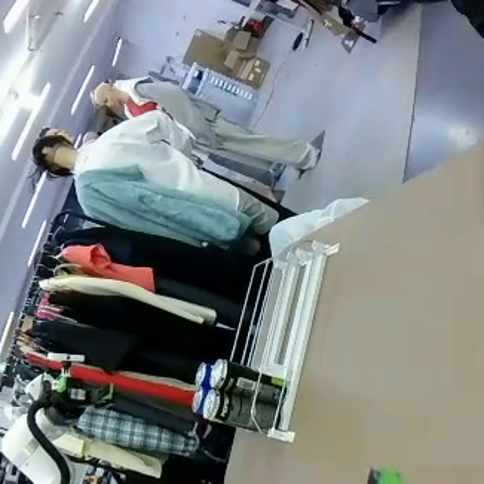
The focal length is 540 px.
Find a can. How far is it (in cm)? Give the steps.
Pixel: (230, 377)
Opposite edges: (209, 370), (281, 393)
Size in pixels = sqrt((281 - 209)^2 + (393 - 370)^2) = 76 px
Real size ≈ 13.8 cm
Depth = focal length * real size / size in pixels = 540 * 13.8 / 76 = 98.1 cm
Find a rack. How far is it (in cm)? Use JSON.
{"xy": [284, 290], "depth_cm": 115.0}
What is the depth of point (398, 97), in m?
2.819
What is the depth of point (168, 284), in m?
2.103
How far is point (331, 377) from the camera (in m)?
0.867
